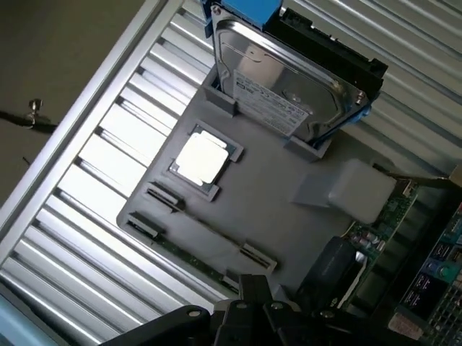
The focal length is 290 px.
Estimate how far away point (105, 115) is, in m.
0.31
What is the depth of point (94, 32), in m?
1.12
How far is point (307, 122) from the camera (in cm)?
21.2
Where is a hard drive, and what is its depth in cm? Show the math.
Position in the image: (292, 78)
Edge pixels: (213, 30), (361, 116)
Apparent span = sqrt((361 - 213)**2 + (116 - 30)**2) = 171 px
Real span ~ 10.2 cm
Distance = focal length * real span / apparent span = 290 * 10.2 / 171 = 17.3 cm
